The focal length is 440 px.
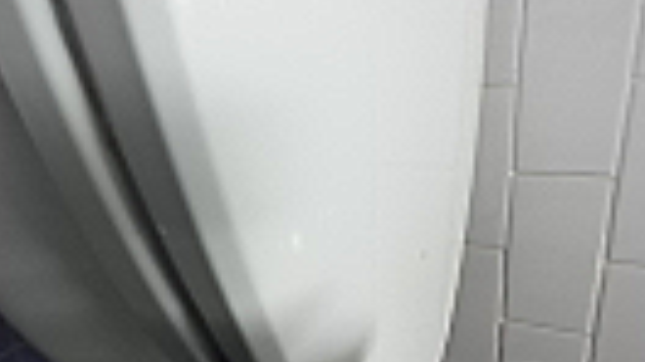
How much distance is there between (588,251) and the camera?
0.418 m

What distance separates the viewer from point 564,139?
0.429 meters

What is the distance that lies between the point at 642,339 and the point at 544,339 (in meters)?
0.079

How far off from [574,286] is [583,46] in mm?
222

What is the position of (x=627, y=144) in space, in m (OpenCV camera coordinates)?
(0.267, -0.031, 0.406)

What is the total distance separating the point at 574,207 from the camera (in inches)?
16.53

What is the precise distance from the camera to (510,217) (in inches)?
17.57

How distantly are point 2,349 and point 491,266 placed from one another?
21.82 inches

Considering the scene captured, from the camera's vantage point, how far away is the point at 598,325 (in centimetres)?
42.5

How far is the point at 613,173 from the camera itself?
409 mm

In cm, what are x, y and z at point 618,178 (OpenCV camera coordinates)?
(26.1, -0.1, 40.8)

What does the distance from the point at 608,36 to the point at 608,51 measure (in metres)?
0.013

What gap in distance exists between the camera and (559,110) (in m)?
0.433

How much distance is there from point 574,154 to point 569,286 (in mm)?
126

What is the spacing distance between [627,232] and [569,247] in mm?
47

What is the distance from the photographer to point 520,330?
17.94 inches

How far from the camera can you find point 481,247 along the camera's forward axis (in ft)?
1.516

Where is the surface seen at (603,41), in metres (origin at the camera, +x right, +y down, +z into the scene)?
(0.249, -0.123, 0.417)
